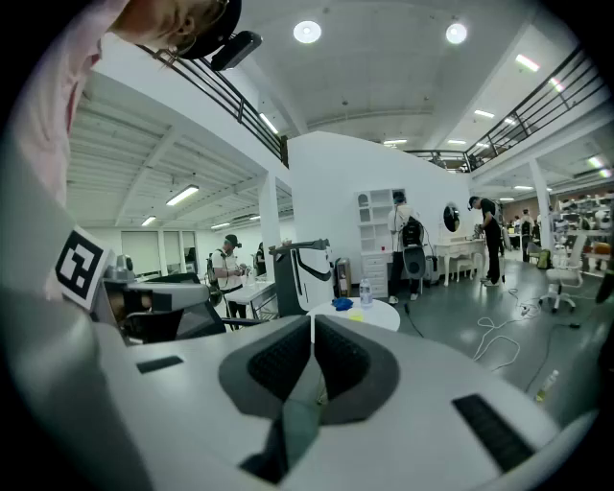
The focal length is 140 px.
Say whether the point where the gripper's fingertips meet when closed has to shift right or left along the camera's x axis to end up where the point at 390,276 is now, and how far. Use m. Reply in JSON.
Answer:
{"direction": "right", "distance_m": 1.171}

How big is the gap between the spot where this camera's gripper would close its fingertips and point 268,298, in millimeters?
2062

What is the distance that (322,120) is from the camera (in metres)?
4.930

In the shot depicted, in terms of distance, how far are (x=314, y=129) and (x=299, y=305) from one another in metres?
6.931

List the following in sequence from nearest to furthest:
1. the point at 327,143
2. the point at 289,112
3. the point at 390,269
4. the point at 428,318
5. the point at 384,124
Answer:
the point at 428,318, the point at 390,269, the point at 327,143, the point at 289,112, the point at 384,124

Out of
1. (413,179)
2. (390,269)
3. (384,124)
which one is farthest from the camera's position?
(384,124)

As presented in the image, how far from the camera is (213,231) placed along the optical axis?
5.426 meters

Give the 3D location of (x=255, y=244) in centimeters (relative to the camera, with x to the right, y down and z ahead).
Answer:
(-238.0, 1.9, 569.9)

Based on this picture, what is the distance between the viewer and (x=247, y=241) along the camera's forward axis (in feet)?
19.026

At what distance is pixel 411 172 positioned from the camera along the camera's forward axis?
7.937 ft

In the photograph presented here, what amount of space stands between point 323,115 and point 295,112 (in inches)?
57.70

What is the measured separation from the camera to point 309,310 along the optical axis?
1.595 meters

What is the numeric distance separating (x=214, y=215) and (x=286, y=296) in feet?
15.887

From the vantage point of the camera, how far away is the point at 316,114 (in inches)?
179.83

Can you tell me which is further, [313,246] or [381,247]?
[381,247]

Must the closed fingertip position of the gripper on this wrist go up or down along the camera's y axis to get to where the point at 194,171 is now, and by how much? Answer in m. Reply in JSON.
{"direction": "up", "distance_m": 1.339}

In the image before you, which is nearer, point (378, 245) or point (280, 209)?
point (378, 245)

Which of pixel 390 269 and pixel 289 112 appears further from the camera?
pixel 289 112

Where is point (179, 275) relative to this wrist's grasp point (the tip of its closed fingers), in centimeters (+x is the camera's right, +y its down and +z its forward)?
(-78.9, 13.9, 56.2)

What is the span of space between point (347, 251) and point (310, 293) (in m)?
1.459

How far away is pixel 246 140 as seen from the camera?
5.539 ft

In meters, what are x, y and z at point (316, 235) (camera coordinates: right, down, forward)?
(0.055, -0.170, 2.977)

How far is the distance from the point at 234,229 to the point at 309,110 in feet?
18.880

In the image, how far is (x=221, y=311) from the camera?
2.518 metres

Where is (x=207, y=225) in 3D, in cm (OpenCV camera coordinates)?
(-420.6, -70.7, 497.2)

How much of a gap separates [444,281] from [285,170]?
3892 mm

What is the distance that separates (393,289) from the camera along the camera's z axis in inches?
76.36
